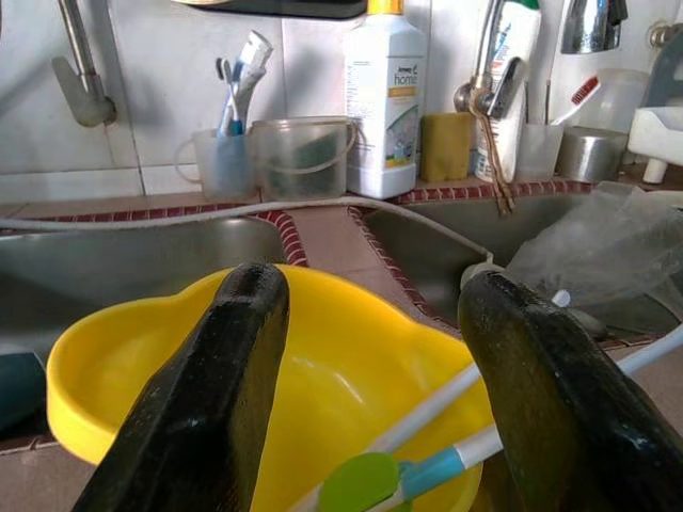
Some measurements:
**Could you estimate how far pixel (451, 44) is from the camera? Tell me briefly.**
Approximately 579 millimetres.

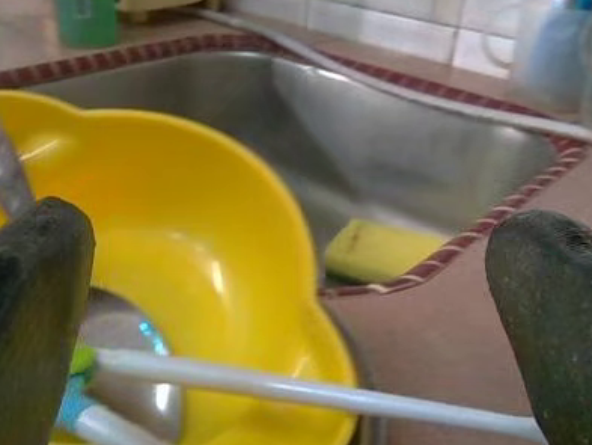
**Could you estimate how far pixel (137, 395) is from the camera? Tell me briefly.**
Approximately 152 millimetres.

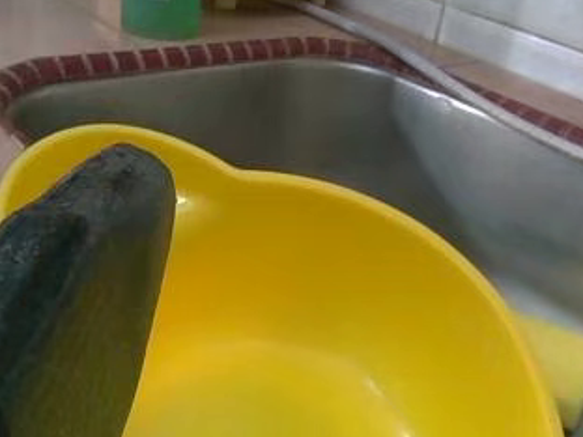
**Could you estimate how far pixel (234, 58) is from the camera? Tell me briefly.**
Approximately 587 millimetres.

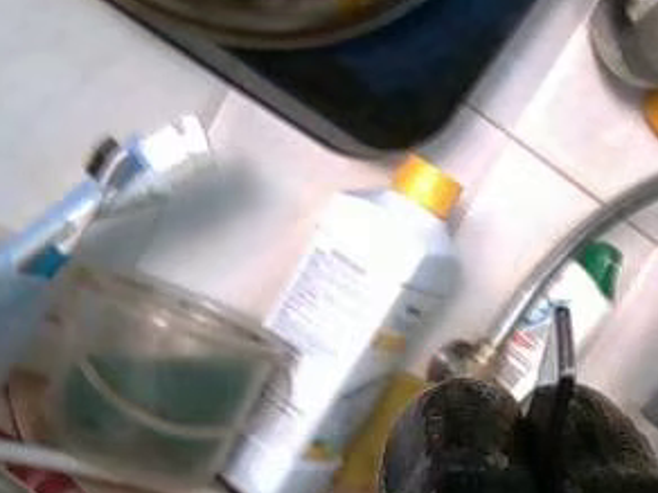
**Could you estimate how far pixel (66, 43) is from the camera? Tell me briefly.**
Approximately 503 millimetres.

